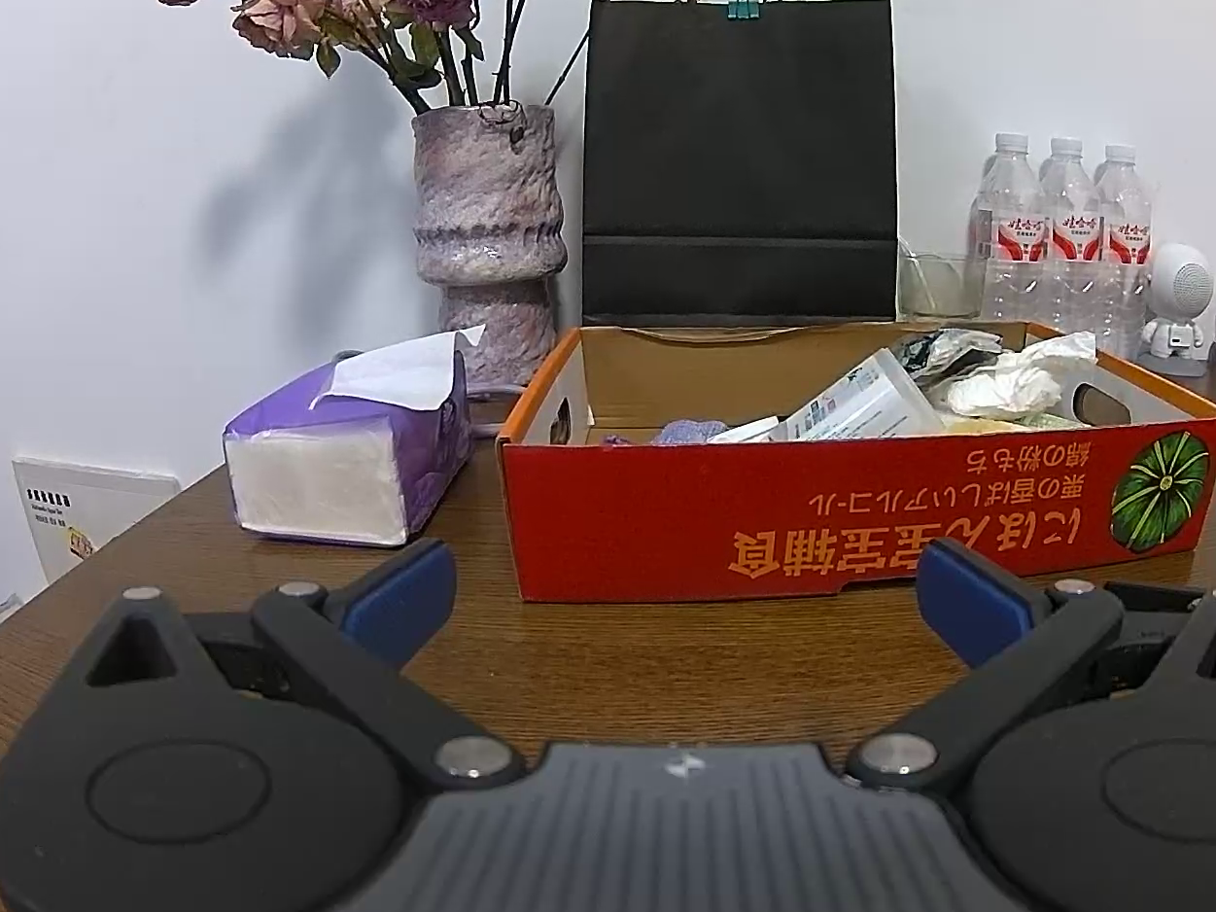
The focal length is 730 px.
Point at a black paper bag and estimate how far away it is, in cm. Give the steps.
Pixel: (738, 144)
Endpoints: (584, 163), (895, 161)
Size in pixels = √((895 - 584)² + (163 - 161)²) = 311 px
Real size ≈ 25.1 cm
Distance from the camera = focal length · real size / size in pixels = 730 · 25.1 / 311 = 58.9 cm
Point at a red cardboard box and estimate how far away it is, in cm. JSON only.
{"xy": [603, 521], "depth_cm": 27.5}
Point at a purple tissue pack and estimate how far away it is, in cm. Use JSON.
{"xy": [349, 469], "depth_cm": 31.7}
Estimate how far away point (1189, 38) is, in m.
0.611
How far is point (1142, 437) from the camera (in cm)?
27.1
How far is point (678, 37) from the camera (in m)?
0.555
